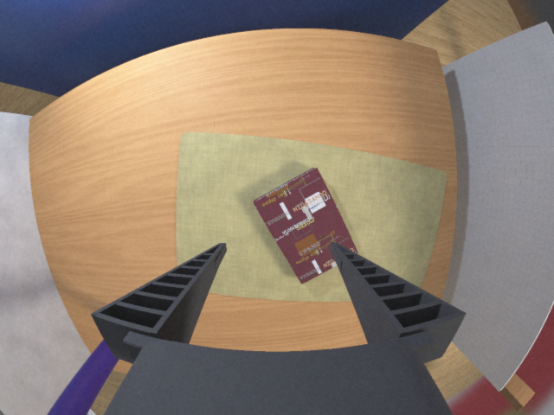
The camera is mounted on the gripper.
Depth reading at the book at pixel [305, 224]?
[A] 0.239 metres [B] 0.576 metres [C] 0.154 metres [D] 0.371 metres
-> [D] 0.371 metres
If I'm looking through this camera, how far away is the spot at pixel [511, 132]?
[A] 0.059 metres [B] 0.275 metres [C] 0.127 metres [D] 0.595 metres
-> [B] 0.275 metres
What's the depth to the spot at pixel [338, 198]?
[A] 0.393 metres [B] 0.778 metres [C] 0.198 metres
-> [A] 0.393 metres
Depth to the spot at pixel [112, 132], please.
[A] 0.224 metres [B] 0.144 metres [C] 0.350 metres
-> [C] 0.350 metres
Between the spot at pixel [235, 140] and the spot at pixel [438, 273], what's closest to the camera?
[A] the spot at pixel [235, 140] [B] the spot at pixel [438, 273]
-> [A] the spot at pixel [235, 140]
